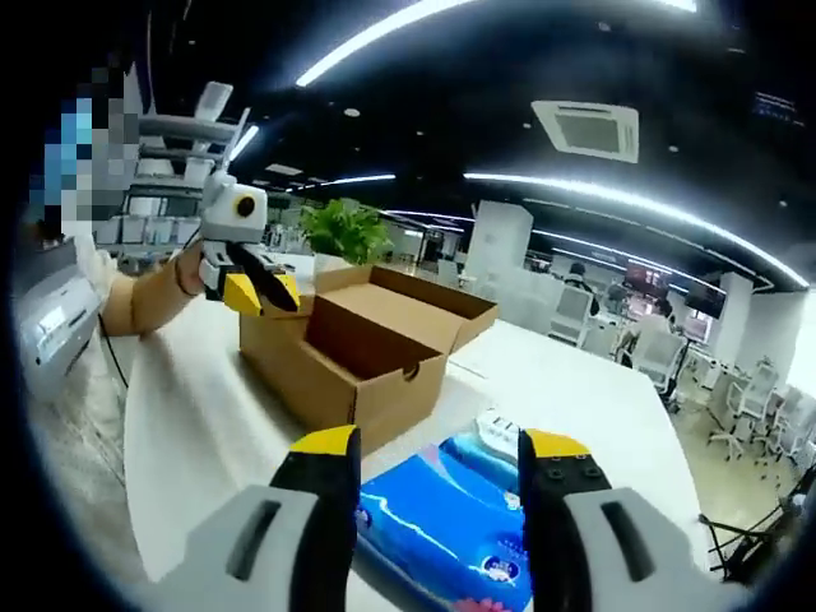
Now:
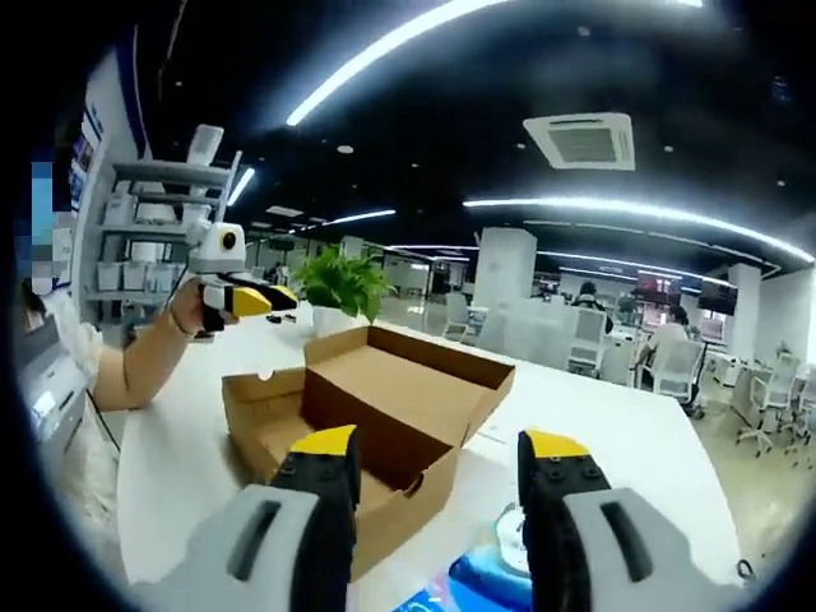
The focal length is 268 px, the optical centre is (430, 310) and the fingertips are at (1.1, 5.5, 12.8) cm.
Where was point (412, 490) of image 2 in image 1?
[410, 376]
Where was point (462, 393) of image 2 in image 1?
[449, 320]
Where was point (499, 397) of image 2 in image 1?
[481, 327]
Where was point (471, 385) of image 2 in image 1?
[457, 317]
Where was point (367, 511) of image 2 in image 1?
[371, 384]
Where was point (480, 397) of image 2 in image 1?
[463, 323]
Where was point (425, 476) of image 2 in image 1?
[420, 368]
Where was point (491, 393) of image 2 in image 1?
[473, 322]
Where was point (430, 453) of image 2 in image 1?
[422, 355]
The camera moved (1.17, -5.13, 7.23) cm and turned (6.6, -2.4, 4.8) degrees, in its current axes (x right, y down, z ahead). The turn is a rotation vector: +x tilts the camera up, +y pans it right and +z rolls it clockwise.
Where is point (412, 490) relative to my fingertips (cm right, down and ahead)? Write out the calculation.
In image 1: (410, 376)
Lens distortion: too large to triangulate
Depth ≈ 18.4 cm
Right of the camera ≈ -1.5 cm
Down from the camera ≈ 14.9 cm
Offset = (right, down, depth) - fingertips = (-1.5, 14.9, 18.4) - (1.1, 5.5, 12.8) = (-2.6, 9.4, 5.6) cm
Between the fingers? no
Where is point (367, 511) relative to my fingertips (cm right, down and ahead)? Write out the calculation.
In image 1: (371, 384)
Lens distortion: too large to triangulate
Depth ≈ 14.3 cm
Right of the camera ≈ -4.3 cm
Down from the camera ≈ 14.0 cm
Offset = (right, down, depth) - fingertips = (-4.3, 14.0, 14.3) - (1.1, 5.5, 12.8) = (-5.4, 8.5, 1.5) cm
Between the fingers? no
